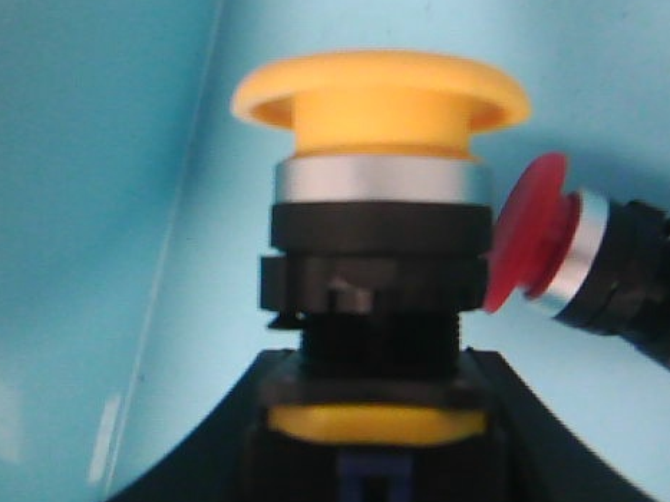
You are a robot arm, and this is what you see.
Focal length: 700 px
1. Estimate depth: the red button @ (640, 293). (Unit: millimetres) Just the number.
150
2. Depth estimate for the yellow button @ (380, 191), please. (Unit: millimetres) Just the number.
89
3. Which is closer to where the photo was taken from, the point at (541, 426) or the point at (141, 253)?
point at (541, 426)
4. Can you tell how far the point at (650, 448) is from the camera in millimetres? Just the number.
195
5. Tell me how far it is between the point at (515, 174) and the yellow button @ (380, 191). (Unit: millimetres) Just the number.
120
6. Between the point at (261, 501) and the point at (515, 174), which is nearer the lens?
point at (261, 501)
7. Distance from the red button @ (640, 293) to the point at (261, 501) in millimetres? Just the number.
107
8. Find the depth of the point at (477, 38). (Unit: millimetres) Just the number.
201
